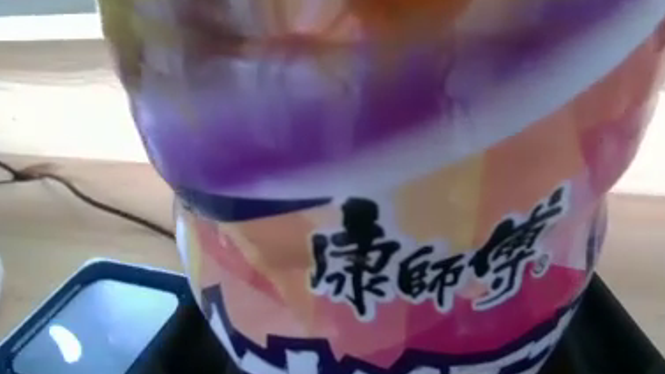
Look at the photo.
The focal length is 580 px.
i need the depth for the point at (x=455, y=304)
I need it in inches. Leave out the unit. 2.6
i need the depth for the point at (x=13, y=143)
I need it in inches. Leave out the unit. 27.6
i need the depth for the point at (x=657, y=320)
I need it in inches. Leave out the unit. 13.7
i need the depth for the point at (x=284, y=207)
I need it in inches. Leave out the unit. 2.4
i need the depth for the point at (x=277, y=369)
I need it in inches. Leave out the unit. 2.9
